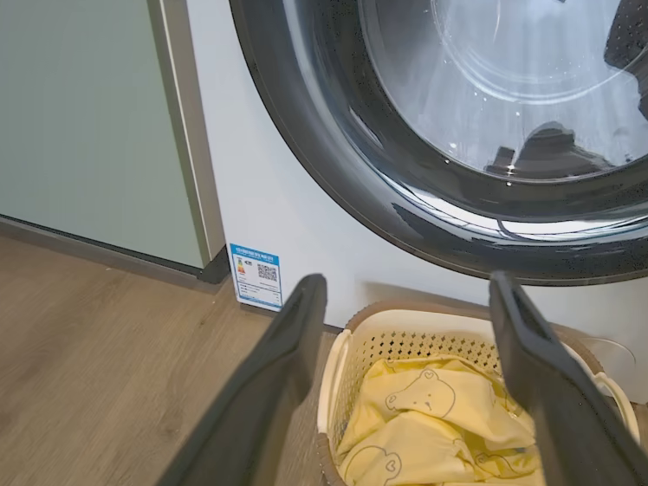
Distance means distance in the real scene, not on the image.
(1) How far does the spot at pixel 443,459 sit from the spot at pixel 552,392?
Solution: 35.4 centimeters.
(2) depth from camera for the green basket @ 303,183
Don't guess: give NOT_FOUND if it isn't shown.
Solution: NOT_FOUND
(3) Tell me how far into the scene the basket @ 341,353 sits, measured from the camera. Don't guess: give NOT_FOUND if it isn't shown.
Solution: 45.4 centimeters.
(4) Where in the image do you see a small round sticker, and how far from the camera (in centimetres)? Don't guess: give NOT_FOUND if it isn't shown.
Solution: NOT_FOUND
(5) Compare the spot at pixel 82,280 with the washing machine @ 272,180: which one is closer to the camera? Don't guess: give NOT_FOUND if it isn't shown.
Solution: The washing machine @ 272,180.
(6) Is the spot at pixel 399,391 in excess of 60 centimeters from the lens? (Y/N)
Solution: N.
(7) Find the blue-white sticker. Give the pixel, then the depth in centimetres. Don't guess: give NOT_FOUND if it isn't shown.
Solution: 254,275, 60.8 centimeters
